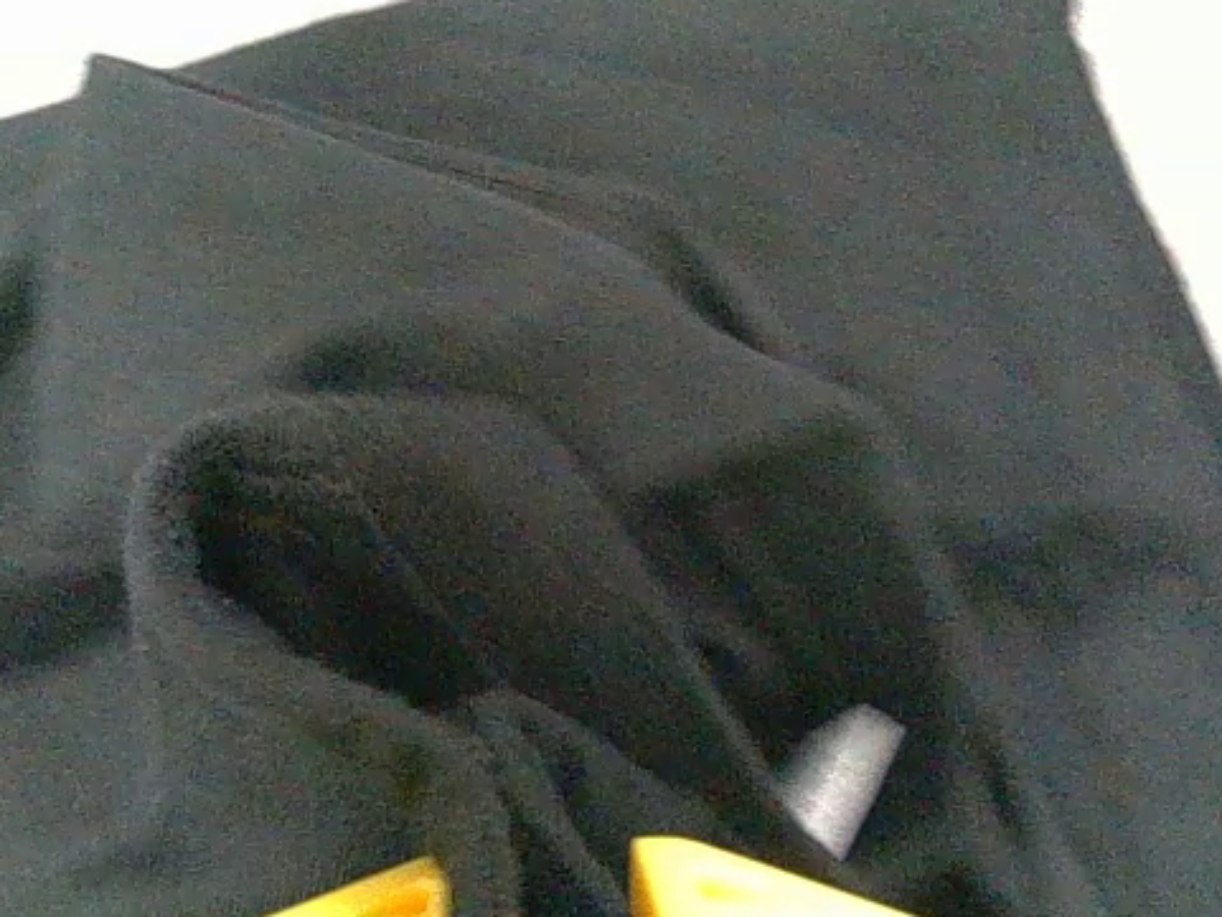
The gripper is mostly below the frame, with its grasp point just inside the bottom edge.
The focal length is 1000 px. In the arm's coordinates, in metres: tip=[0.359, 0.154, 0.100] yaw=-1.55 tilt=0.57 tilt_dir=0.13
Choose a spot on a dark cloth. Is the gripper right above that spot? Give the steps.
Dark cloth: pixel (494, 262)
Going straight down, the gripper lands at: (563, 892)
Offset right in the picture: about -0.011 m
Offset up in the picture: about 0.078 m
Picture right, in the arm's axes = (cos(yaw), sin(yaw)) = (cos(-1.55), sin(-1.55)) = (0.021, -1.000)
Picture up, in the arm's axes = (-sin(yaw), cos(yaw)) = (1.000, 0.021)
Move = offset right * picture right + offset up * picture up = -0.011 * (0.021, -1.000) + 0.078 * (1.000, 0.021) = (0.078, 0.013) m
New position = tip + move = (0.359, 0.154) + (0.078, 0.013) = (0.437, 0.167) m
Distance to move = sqrt(0.078^2 + 0.013^2) = 0.079 m
Lined up (within 0.02 m)? 0.079 >= 0.02, so no
